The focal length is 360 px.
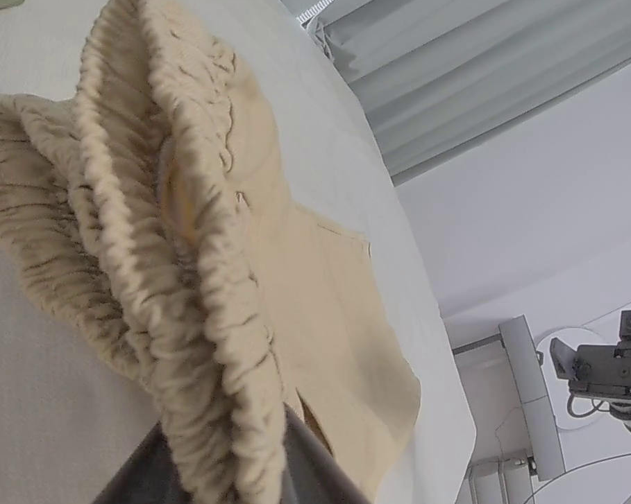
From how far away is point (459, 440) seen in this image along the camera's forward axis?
79.5cm

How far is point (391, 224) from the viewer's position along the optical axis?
2.965 ft

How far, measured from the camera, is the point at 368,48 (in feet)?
4.504

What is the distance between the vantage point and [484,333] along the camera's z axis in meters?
2.328

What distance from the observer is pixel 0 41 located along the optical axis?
0.114 metres

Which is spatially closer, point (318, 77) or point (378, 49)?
point (318, 77)

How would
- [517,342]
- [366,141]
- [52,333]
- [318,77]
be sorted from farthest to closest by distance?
[517,342] → [366,141] → [318,77] → [52,333]

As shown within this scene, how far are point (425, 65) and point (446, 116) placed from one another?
383 mm

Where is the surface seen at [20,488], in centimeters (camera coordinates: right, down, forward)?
(-9.0, 8.3, 8.1)

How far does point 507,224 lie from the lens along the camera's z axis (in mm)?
2135

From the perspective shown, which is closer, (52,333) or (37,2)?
(52,333)

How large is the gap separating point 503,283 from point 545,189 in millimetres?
606

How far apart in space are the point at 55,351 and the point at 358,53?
156.9 cm

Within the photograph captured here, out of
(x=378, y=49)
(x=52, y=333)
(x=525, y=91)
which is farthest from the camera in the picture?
(x=525, y=91)

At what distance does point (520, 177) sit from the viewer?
207.1 cm

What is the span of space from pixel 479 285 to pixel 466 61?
4.308ft

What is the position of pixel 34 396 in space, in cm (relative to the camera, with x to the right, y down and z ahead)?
(-9.5, 5.5, 9.7)

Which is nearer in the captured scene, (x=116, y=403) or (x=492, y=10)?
(x=116, y=403)

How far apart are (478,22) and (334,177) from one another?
1.366 meters

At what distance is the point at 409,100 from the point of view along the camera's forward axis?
172.9cm

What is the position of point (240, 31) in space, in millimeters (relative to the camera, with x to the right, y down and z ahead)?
(-95, -316, 451)

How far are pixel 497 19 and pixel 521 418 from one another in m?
2.348

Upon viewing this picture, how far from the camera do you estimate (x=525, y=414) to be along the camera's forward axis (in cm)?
201.8
